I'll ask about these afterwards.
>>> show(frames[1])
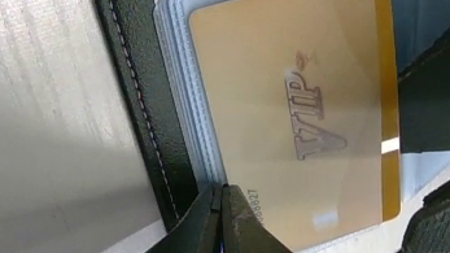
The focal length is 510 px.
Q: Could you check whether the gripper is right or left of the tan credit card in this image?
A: left
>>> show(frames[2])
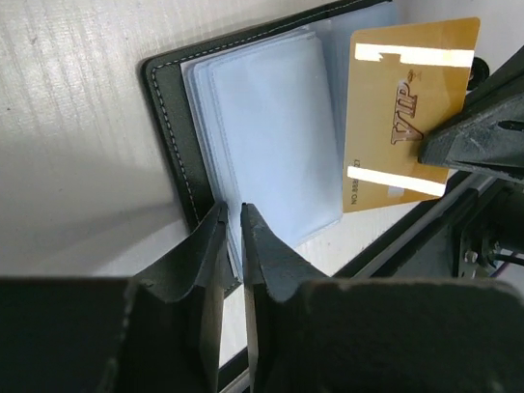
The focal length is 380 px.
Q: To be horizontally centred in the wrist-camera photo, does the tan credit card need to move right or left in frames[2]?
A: left
